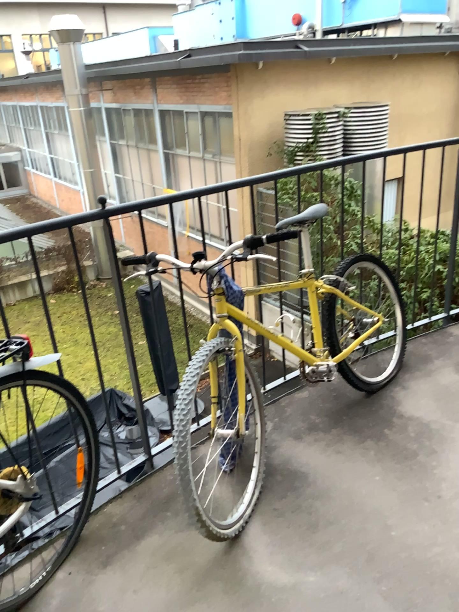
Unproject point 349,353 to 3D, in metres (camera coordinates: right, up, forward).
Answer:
(0.50, -0.23, 2.12)

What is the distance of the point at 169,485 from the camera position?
1.86 meters

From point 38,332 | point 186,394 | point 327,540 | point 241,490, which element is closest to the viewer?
point 186,394

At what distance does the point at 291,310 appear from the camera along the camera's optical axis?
2.25 metres

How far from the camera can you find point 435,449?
1945mm

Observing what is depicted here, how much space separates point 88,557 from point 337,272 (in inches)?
58.9

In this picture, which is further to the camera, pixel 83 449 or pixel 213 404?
pixel 213 404

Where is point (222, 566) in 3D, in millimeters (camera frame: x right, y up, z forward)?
(-19, -811, 1540)

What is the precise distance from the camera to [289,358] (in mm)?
2289

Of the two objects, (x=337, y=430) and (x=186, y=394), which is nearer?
(x=186, y=394)

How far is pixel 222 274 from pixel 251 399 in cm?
49

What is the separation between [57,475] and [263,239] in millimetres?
945

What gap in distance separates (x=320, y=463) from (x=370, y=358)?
73 cm

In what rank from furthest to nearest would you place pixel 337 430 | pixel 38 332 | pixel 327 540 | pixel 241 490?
1. pixel 337 430
2. pixel 38 332
3. pixel 241 490
4. pixel 327 540

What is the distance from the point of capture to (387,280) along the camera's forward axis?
2465mm

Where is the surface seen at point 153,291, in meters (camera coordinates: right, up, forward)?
(-0.26, 0.03, 1.74)

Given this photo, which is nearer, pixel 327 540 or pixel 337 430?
pixel 327 540

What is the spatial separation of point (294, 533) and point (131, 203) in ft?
3.87

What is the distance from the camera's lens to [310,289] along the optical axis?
82.3 inches

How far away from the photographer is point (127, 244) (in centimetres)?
169

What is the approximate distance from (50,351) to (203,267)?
0.55 meters

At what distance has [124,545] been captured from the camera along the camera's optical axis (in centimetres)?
163

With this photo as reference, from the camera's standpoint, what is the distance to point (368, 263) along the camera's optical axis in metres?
2.41
